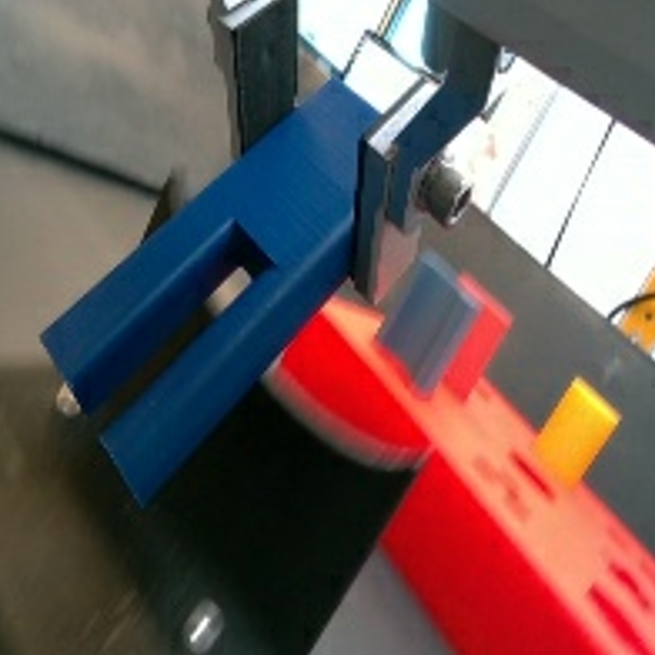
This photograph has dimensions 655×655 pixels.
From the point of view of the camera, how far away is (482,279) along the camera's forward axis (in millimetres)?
572

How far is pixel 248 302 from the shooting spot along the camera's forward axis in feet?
0.392

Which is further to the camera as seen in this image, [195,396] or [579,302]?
[579,302]

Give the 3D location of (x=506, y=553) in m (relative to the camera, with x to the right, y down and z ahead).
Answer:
(0.079, 0.075, 0.238)

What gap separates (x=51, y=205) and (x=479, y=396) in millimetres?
316

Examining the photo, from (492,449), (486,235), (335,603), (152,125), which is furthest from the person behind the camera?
(486,235)

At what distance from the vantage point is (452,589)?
0.816 ft

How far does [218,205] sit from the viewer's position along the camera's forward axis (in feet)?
0.437

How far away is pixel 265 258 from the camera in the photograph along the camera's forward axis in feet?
0.415

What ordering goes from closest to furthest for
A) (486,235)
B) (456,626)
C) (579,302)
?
(456,626) → (579,302) → (486,235)

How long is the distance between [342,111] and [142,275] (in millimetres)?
65

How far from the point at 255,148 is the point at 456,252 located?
0.474 m

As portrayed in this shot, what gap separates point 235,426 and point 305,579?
1.69 inches

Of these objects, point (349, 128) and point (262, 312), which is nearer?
point (262, 312)

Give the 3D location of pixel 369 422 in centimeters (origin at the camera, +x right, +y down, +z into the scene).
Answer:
(2.2, 3.7, 27.8)

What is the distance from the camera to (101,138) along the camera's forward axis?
1.203 ft

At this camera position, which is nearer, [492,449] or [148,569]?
[148,569]

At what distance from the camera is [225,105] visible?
515 mm

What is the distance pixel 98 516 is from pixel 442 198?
0.398 ft

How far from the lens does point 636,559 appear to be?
1.202 ft

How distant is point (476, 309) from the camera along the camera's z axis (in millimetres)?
293

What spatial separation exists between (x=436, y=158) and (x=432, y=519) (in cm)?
17.6

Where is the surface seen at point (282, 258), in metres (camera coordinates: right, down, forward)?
(-0.011, -0.012, 0.125)
